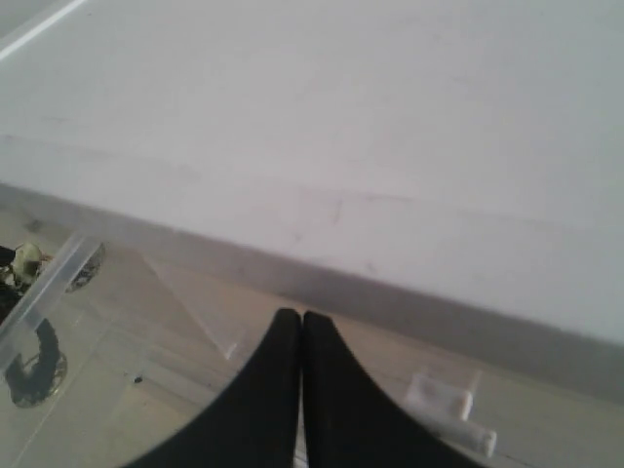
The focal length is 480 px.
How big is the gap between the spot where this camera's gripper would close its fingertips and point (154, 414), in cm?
27.8

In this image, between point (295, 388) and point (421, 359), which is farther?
point (421, 359)

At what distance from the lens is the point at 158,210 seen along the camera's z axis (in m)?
0.12

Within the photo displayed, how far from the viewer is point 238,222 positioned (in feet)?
0.35

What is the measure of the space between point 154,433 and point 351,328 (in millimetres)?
273

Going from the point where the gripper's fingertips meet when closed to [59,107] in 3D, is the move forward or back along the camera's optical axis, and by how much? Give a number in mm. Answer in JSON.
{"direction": "forward", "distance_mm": 65}

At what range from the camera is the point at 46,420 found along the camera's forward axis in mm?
372

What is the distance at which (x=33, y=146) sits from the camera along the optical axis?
0.16 meters

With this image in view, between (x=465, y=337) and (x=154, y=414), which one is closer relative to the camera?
(x=465, y=337)

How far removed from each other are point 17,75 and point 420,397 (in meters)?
0.22

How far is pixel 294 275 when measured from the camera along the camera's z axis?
100mm

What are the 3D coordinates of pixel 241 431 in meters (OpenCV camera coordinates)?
(-0.010, 0.030, 0.067)

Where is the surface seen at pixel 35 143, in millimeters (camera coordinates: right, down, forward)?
(-94, -24, 165)

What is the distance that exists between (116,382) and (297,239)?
0.34 metres

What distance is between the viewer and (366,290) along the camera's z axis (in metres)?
0.09

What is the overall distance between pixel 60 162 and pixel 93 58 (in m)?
0.08

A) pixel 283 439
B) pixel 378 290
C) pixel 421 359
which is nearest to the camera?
pixel 283 439

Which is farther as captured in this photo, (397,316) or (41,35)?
(41,35)

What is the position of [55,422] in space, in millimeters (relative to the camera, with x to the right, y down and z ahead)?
(-194, 159, 368)

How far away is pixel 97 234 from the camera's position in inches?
5.44

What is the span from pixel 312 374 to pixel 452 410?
0.04 m

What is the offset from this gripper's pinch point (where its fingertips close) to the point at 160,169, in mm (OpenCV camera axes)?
(-41, -44, 13)

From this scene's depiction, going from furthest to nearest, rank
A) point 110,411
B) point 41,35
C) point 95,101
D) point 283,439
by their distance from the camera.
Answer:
1. point 110,411
2. point 41,35
3. point 95,101
4. point 283,439

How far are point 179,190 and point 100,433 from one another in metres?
0.30

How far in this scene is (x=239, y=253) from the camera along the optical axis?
0.346ft

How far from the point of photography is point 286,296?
108 millimetres

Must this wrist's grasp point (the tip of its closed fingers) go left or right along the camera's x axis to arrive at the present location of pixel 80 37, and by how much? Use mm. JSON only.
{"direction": "left", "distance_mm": 113}
